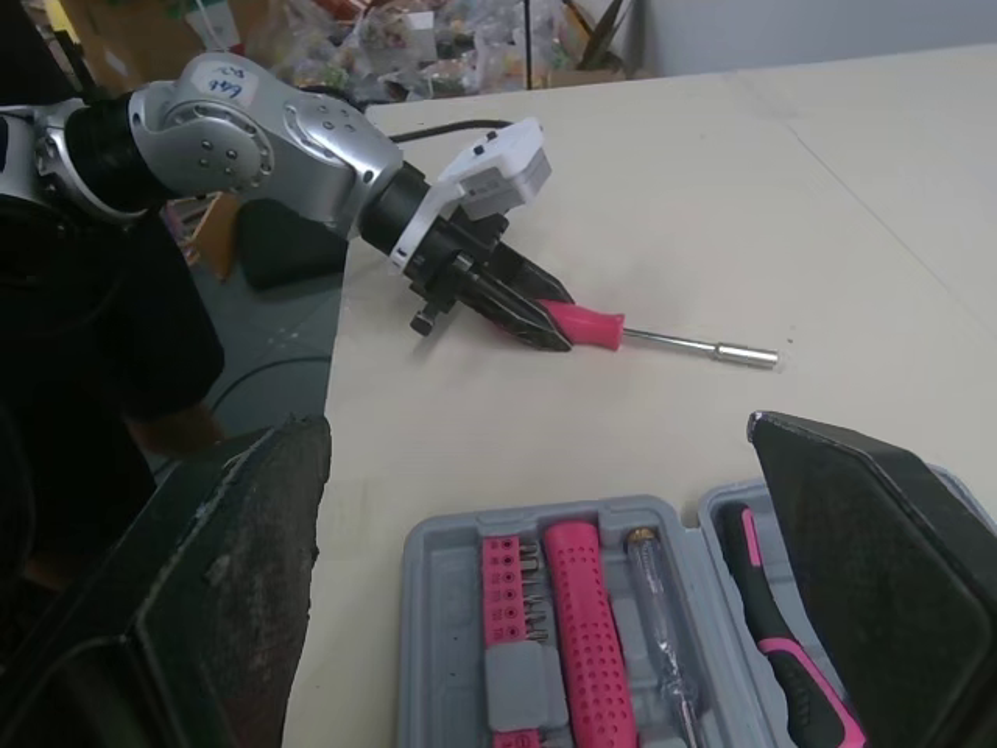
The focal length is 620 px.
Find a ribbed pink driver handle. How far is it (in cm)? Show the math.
Position in the image: (583, 622)
Edge pixels: (559, 640), (616, 631)
Size in the image = sqrt((616 - 559)^2 + (640 - 631)^2) = 58 px
Actual size: about 2.2 cm
Distance from the camera = focal length * actual size / size in the image = 620 * 2.2 / 58 = 23.5 cm
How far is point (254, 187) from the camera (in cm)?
32.3
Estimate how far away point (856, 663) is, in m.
0.074
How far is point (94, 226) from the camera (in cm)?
33.1
